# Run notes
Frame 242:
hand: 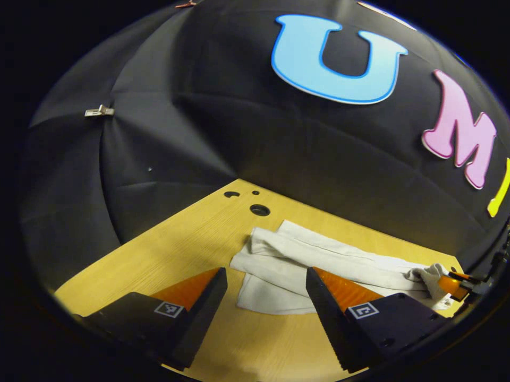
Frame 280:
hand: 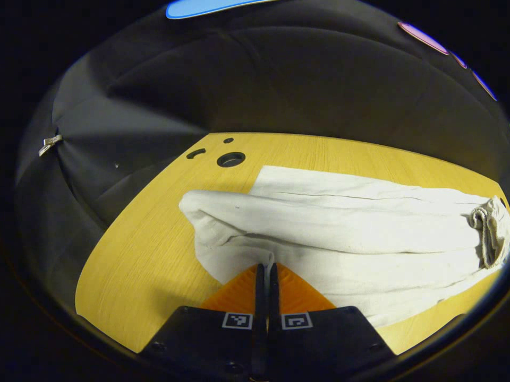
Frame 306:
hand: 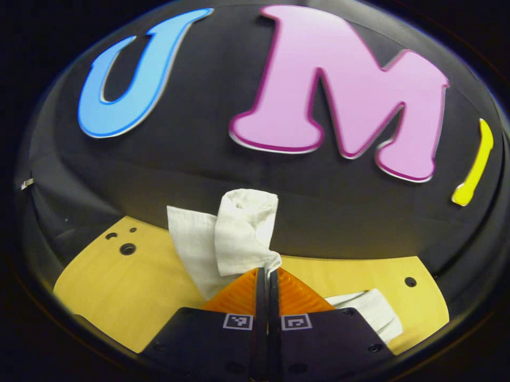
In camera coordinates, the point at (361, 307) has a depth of 0.233 m.
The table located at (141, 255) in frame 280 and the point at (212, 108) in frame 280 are 0.342 m apart.
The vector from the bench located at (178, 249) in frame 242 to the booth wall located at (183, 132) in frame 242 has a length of 0.406 m.
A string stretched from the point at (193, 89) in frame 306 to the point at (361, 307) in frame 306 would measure 0.550 m.
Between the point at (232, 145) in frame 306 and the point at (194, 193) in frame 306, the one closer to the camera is the point at (232, 145) in frame 306.
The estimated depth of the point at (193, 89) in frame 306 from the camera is 0.176 m.
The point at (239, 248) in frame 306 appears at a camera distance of 0.139 m.
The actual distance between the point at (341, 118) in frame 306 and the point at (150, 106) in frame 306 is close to 0.266 m.
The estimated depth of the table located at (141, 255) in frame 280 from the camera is 0.160 m.
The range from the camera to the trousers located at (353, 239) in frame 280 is 0.131 m.
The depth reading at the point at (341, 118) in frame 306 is 0.163 m.
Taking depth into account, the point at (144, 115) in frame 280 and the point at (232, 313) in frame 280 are 0.500 m apart.
